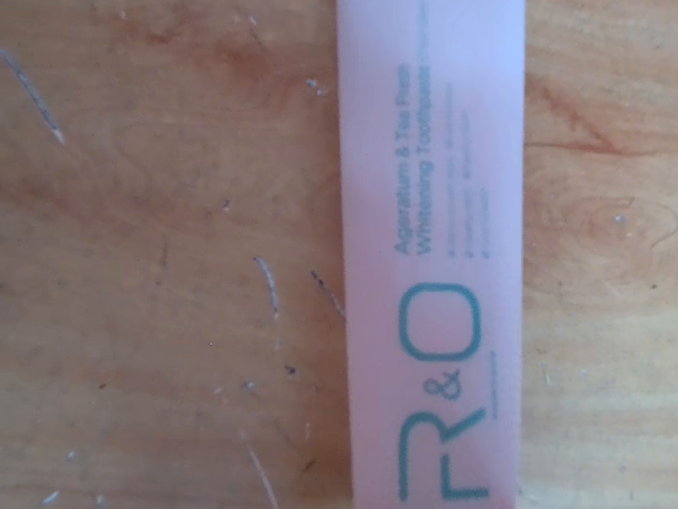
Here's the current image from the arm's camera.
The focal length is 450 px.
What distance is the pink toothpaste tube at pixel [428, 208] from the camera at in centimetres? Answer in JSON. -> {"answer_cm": 9.0}
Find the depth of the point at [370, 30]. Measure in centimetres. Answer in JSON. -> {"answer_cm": 10.3}
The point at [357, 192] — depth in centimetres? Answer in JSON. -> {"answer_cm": 9.7}
